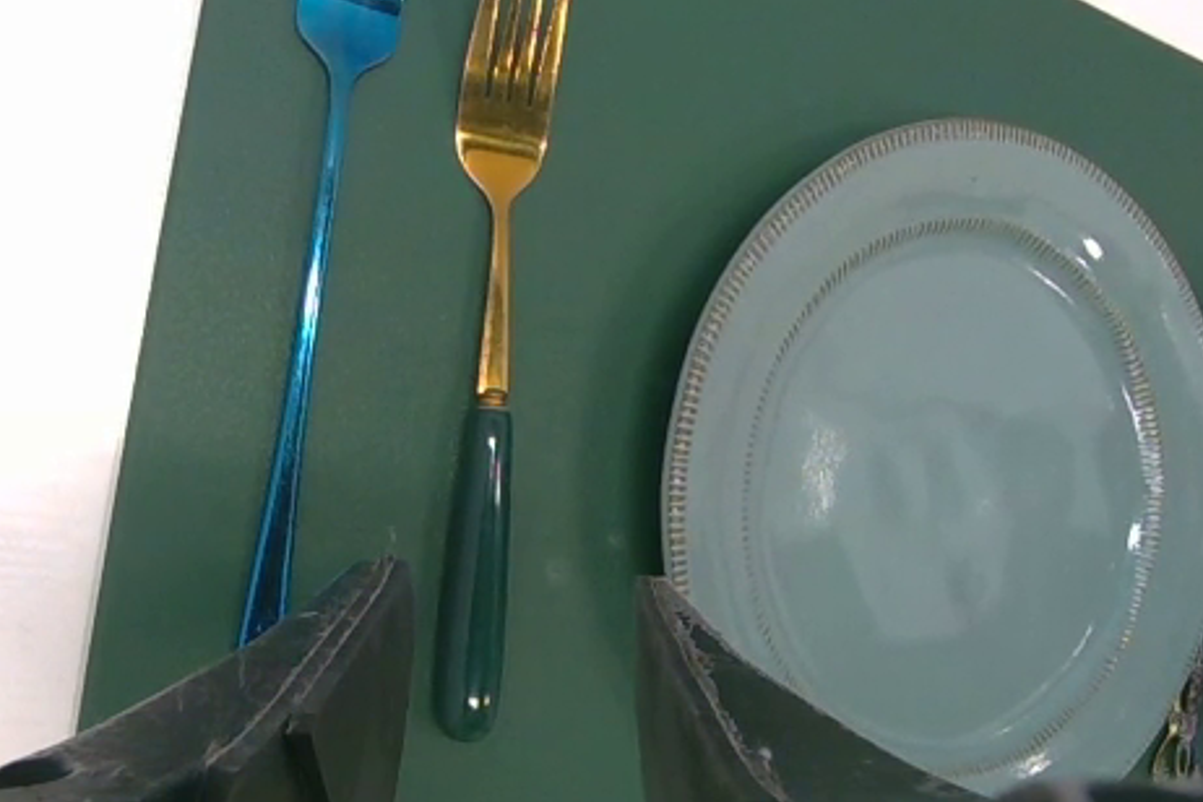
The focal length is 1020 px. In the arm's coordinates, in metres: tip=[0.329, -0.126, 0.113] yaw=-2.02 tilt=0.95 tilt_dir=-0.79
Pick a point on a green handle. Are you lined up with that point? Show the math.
Green handle: at (475, 566)
Going straight down, the gripper lands at: (358, 540)
Error right in the picture ~ 0.028 m
Error up in the picture ~ -0.007 m
Picture right, in the arm's axes = (cos(yaw), sin(yaw)) = (cos(-2.02), sin(-2.02)) = (-0.434, -0.901)
Picture up, in the arm's axes = (-sin(yaw), cos(yaw)) = (0.901, -0.434)
Move = error right * picture right + error up * picture up = 0.028 * (-0.434, -0.901) + (-0.007) * (0.901, -0.434) = (-0.018, -0.022) m
Goal = tip + move = (0.329, -0.126) + (-0.018, -0.022) = (0.311, -0.148) m
Distance to move = sqrt((-0.018)**2 + (-0.022)**2) = 0.028 m
Lined up (within 0.02 m)? 0.028 >= 0.02, so no
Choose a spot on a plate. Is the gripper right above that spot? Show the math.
Plate: at (949, 467)
Going straight down, the gripper lands at: (358, 540)
Error right in the picture ~ 0.180 m
Error up in the picture ~ 0.018 m
Picture right, in the arm's axes = (cos(yaw), sin(yaw)) = (cos(-2.02), sin(-2.02)) = (-0.434, -0.901)
Picture up, in the arm's axes = (-sin(yaw), cos(yaw)) = (0.901, -0.434)
Move = error right * picture right + error up * picture up = 0.180 * (-0.434, -0.901) + 0.018 * (0.901, -0.434) = (-0.062, -0.170) m
Goal = tip + move = (0.329, -0.126) + (-0.062, -0.170) = (0.267, -0.296) m
Distance to move = sqrt((-0.062)**2 + (-0.170)**2) = 0.181 m
Lined up (within 0.02 m)? 0.181 >= 0.02, so no
